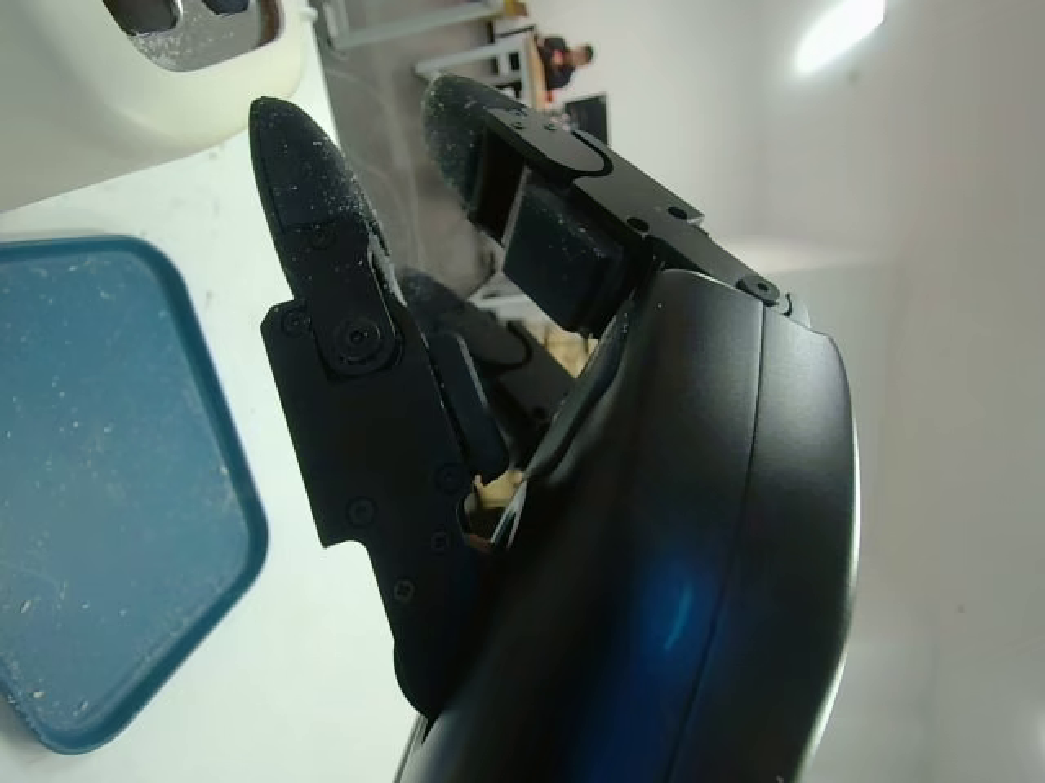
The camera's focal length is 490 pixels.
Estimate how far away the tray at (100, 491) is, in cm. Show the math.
Actual span ≈ 26.5 cm
Edge pixels: (134, 238), (134, 716)
Apparent span = 716 - 238 = 478 px
Depth = focal length × actual span / apparent span = 490 × 26.5 / 478 = 27.2 cm
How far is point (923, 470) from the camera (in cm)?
308.2
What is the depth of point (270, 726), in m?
0.37
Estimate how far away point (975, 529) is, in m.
2.77
